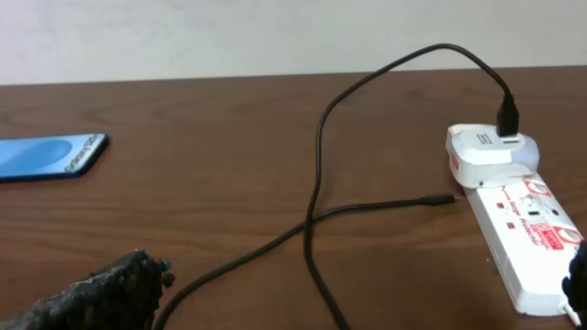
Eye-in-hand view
The estimated depth of the phone from the camera is 16.6 inches.
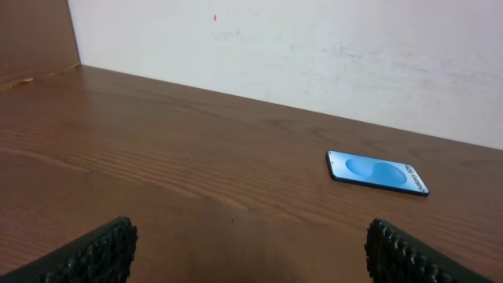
The estimated depth of the phone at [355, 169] from the camera is 16.1 inches.
